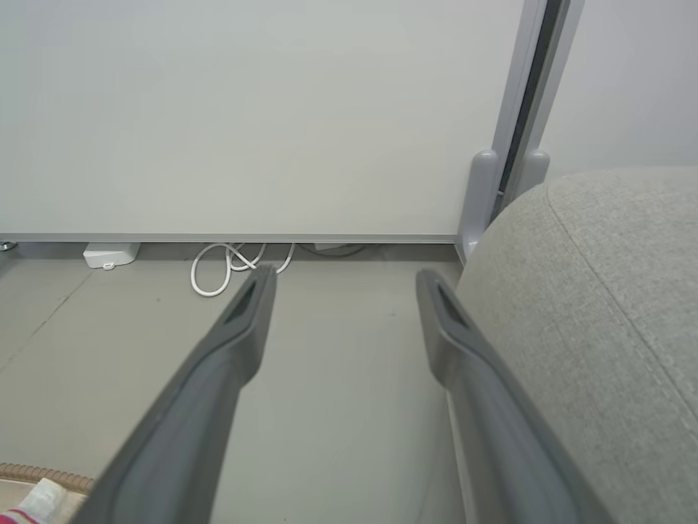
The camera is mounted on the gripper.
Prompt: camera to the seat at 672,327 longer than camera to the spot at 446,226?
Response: No

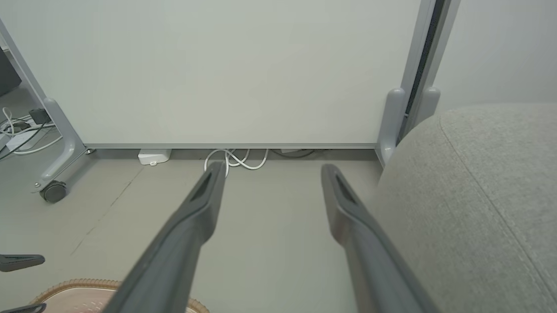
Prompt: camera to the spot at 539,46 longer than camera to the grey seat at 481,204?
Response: Yes

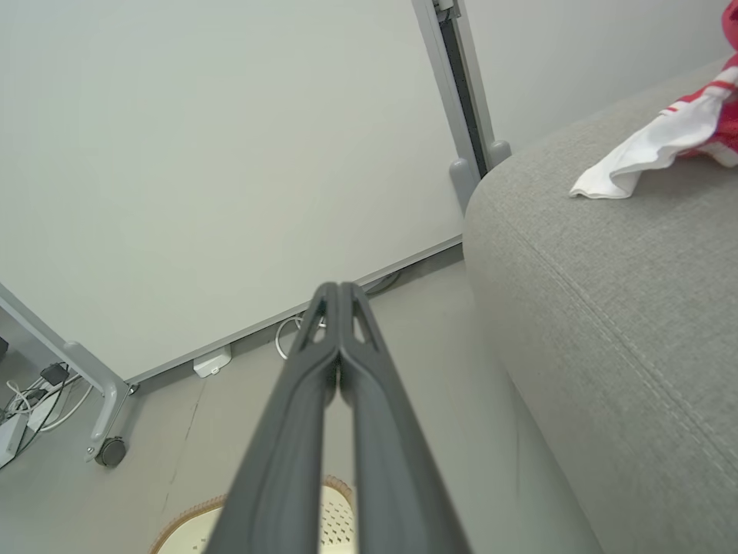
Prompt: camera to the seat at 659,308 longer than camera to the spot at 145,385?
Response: No

